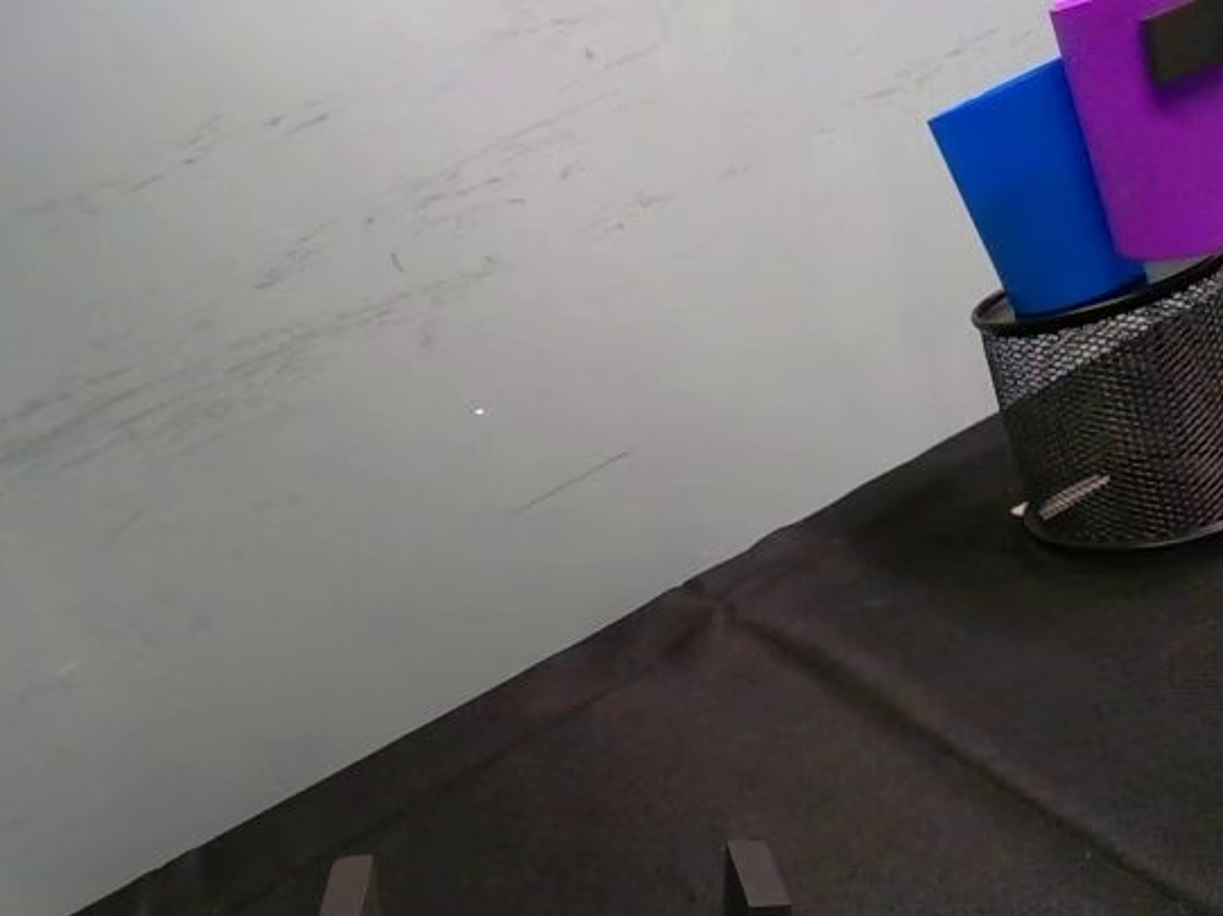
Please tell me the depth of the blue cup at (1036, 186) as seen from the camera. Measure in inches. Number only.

11.7

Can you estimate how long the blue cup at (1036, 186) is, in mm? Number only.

82

